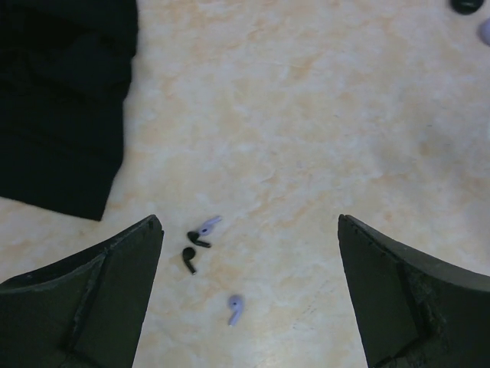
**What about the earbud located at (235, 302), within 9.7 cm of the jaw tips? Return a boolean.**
false

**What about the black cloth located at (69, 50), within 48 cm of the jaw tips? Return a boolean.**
true

